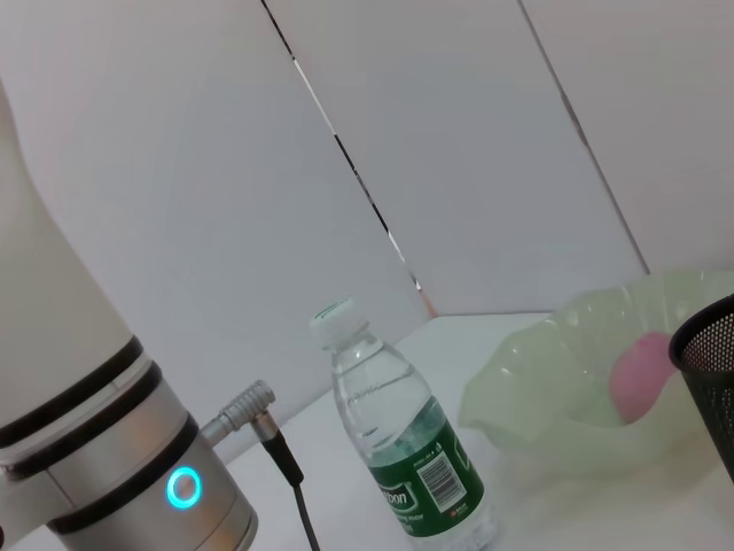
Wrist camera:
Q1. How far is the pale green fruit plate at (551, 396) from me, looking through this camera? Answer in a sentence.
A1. Relative to the camera, the pale green fruit plate at (551, 396) sits at a depth of 21.3 inches.

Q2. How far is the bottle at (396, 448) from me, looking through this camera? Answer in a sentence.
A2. Relative to the camera, the bottle at (396, 448) sits at a depth of 16.4 inches.

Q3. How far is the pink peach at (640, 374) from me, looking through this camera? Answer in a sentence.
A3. Relative to the camera, the pink peach at (640, 374) sits at a depth of 17.6 inches.

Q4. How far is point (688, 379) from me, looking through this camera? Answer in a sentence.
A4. Relative to the camera, point (688, 379) sits at a depth of 12.0 inches.

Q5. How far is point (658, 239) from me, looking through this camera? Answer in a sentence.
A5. Relative to the camera, point (658, 239) sits at a depth of 23.1 inches.

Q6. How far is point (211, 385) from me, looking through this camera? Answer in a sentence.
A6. Relative to the camera, point (211, 385) sits at a depth of 33.7 inches.

